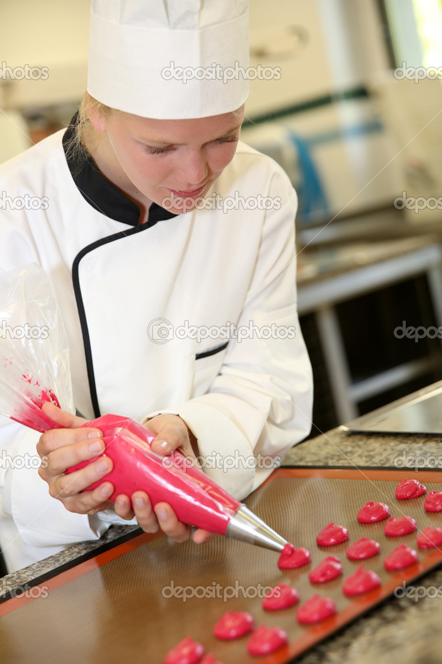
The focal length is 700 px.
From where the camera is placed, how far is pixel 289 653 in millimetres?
607

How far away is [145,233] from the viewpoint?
1.13 meters

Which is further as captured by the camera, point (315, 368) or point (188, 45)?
point (315, 368)

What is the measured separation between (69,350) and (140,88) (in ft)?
1.31

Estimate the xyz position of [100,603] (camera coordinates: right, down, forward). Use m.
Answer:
(-0.13, 0.30, 0.78)

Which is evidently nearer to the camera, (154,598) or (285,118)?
(154,598)

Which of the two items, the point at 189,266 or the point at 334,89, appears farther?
the point at 334,89

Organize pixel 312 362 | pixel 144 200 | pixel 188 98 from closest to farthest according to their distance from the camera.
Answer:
pixel 188 98 → pixel 144 200 → pixel 312 362

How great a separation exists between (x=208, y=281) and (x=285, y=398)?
23 centimetres

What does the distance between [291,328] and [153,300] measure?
26 cm

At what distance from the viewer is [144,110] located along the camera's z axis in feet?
3.08

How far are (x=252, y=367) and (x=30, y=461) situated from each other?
0.40 meters

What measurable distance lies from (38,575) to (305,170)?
2946 millimetres

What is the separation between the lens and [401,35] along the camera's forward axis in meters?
3.53

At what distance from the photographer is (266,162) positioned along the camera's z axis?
127cm

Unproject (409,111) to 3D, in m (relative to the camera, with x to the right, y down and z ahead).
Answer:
(0.89, -1.04, 3.32)

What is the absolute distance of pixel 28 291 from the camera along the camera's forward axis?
961mm

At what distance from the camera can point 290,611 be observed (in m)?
0.68

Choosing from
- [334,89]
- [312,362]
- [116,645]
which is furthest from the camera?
[334,89]

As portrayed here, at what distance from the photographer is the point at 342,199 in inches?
148

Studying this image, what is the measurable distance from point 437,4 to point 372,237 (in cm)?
116

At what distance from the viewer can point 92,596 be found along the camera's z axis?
0.80 metres

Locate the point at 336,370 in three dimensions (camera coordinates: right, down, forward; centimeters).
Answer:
(42, 14, 256)
